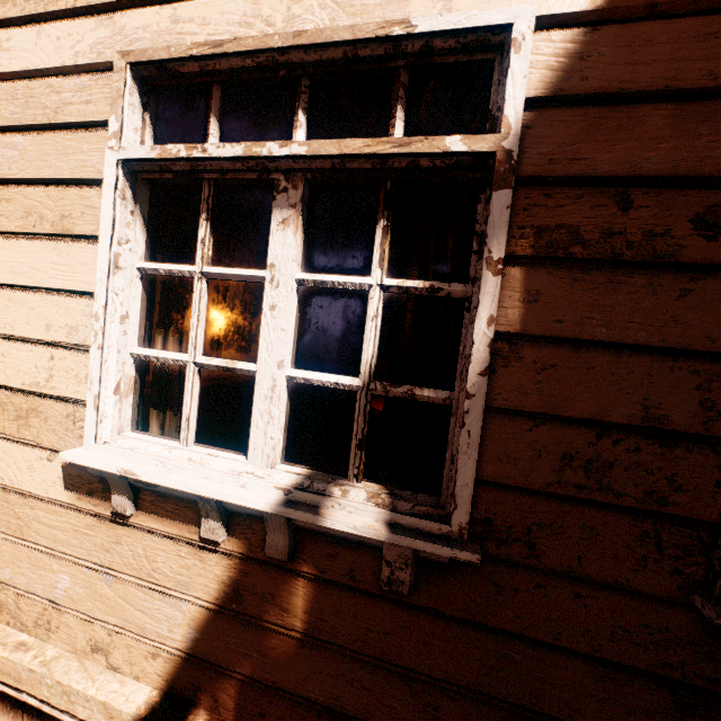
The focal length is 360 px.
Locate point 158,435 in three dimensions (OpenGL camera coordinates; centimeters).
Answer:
(-82, -30, -146)

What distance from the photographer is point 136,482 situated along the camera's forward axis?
51.1 inches

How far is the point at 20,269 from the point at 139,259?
0.54 m

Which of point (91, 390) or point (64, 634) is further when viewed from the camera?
point (64, 634)

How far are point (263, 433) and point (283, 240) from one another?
2.20ft

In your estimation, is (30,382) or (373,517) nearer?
(373,517)

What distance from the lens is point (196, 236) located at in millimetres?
1462

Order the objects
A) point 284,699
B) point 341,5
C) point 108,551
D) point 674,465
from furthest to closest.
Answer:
point 108,551, point 284,699, point 341,5, point 674,465

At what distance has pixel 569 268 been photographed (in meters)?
0.99

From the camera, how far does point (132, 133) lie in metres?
1.34

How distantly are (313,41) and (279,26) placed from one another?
17 centimetres

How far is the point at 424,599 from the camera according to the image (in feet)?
3.59

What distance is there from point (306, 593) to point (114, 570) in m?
0.79

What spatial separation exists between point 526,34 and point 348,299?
7.05 m

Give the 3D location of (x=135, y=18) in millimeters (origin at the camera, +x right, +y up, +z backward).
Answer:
(-829, 1261, -1329)

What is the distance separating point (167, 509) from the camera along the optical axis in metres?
1.33

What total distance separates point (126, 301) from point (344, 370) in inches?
203

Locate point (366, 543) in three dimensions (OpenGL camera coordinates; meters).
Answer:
(0.02, -0.56, -1.10)

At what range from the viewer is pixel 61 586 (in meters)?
1.47

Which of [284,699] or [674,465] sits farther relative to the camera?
[284,699]

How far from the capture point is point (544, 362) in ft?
3.30

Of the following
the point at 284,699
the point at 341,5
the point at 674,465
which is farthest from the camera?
the point at 284,699

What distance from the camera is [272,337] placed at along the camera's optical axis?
1250 mm
